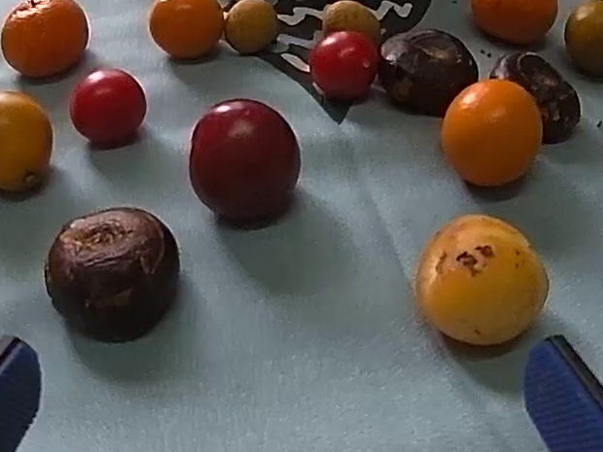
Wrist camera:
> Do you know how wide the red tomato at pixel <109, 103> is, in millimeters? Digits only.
30
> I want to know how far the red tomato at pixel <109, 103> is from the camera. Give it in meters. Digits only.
0.226
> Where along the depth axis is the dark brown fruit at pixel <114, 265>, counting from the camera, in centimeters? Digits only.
16.6
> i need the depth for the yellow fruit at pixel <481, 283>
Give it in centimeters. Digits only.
14.8
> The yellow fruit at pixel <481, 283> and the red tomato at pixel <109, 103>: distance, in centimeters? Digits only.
15.2
